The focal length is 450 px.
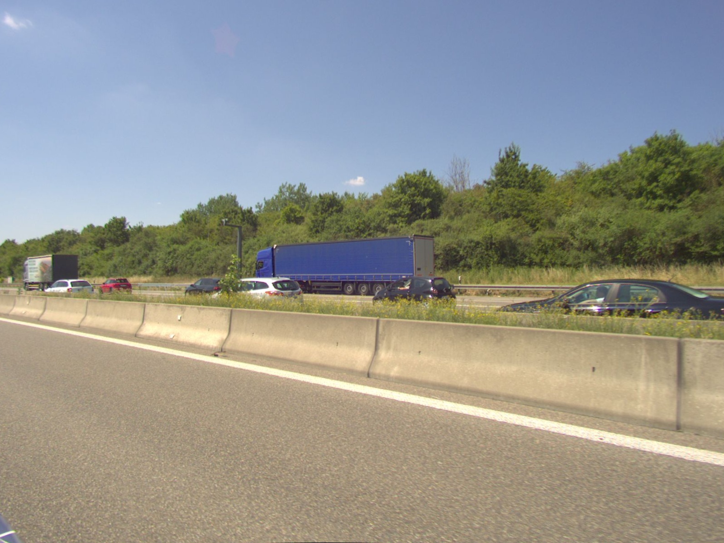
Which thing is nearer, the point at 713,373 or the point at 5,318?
the point at 713,373

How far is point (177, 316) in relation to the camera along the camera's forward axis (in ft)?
31.4

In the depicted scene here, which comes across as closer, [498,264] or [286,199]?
[498,264]

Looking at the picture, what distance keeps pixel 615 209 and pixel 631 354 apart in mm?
35484

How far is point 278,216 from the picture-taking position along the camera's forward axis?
67001 mm

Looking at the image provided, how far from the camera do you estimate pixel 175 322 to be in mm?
9802

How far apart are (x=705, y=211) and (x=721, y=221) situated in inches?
84.3

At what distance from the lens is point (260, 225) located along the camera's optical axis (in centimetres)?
6682

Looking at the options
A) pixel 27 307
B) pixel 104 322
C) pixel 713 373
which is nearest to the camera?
pixel 713 373

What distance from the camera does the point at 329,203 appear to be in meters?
55.7

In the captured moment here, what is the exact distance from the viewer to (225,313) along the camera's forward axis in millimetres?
8721

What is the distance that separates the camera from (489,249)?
38.4 metres

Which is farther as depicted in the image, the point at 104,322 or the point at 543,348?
the point at 104,322

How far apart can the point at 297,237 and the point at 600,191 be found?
32.7 metres

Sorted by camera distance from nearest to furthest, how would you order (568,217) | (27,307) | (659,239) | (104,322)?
1. (104,322)
2. (27,307)
3. (659,239)
4. (568,217)

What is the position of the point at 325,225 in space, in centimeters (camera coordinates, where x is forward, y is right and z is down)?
(5164, -426, -519)

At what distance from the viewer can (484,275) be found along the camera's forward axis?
111ft

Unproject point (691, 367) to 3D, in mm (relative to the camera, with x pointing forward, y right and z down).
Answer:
(4519, 3091, 878)

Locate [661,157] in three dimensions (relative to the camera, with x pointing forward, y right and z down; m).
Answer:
(35.07, 21.95, -8.20)

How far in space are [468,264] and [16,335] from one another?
33437mm

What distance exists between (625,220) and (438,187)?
2170 centimetres

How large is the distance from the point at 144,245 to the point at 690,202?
230ft

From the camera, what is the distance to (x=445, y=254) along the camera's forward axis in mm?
40355
